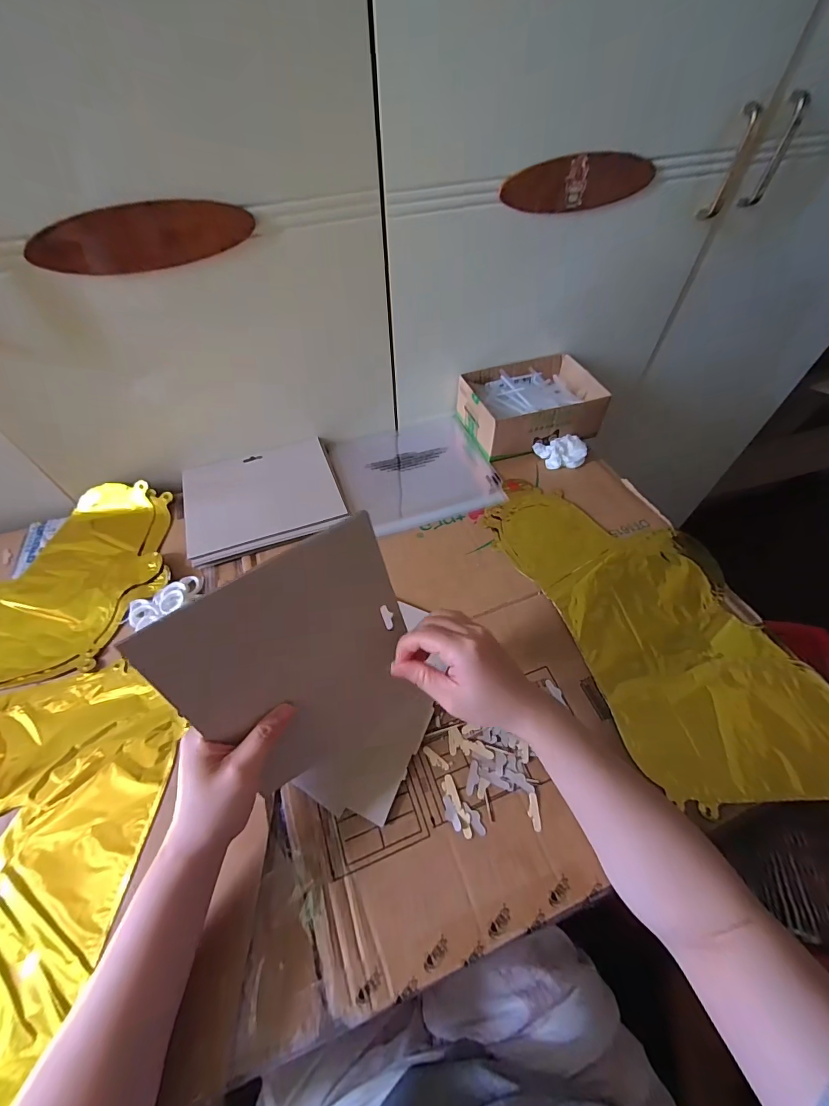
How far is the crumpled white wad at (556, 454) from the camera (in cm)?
58.9
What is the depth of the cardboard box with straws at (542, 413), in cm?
61.6
